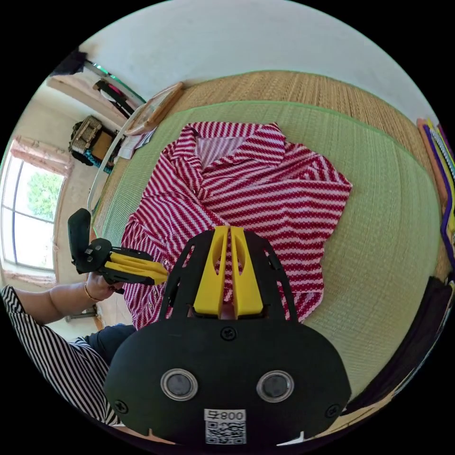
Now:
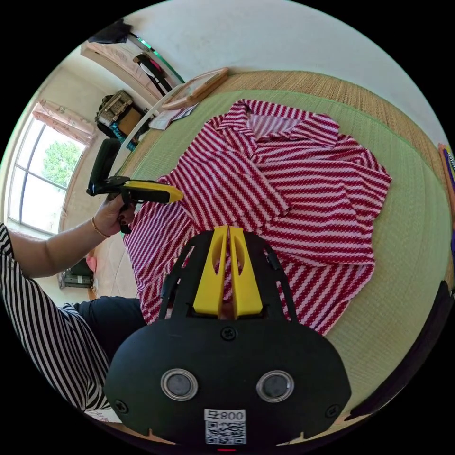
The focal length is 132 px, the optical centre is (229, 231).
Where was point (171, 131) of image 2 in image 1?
[135, 161]
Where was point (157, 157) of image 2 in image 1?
[126, 190]
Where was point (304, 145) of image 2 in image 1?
[248, 168]
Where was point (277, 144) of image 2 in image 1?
[221, 172]
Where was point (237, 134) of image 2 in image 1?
[187, 165]
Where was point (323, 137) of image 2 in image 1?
[269, 153]
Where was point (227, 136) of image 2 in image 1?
[179, 168]
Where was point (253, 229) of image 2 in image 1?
hidden
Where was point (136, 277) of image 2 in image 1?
[129, 308]
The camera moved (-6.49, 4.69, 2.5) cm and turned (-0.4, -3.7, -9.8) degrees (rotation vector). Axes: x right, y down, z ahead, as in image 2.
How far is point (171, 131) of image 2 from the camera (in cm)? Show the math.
Match in image 1: (135, 161)
Lens distortion: too large to triangulate
Estimated depth: about 38.6 cm
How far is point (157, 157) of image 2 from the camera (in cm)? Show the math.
Match in image 1: (126, 190)
Lens distortion: too large to triangulate
Estimated depth: about 37.3 cm
